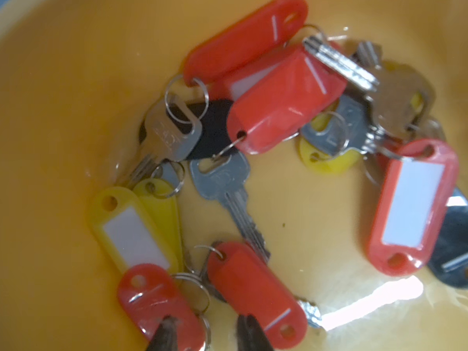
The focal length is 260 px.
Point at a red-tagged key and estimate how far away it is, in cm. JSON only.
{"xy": [244, 280], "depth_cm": 10.8}
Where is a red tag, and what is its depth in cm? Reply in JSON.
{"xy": [270, 26], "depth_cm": 9.3}
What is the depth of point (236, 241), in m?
0.11
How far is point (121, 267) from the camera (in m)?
0.11
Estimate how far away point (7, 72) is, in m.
0.07
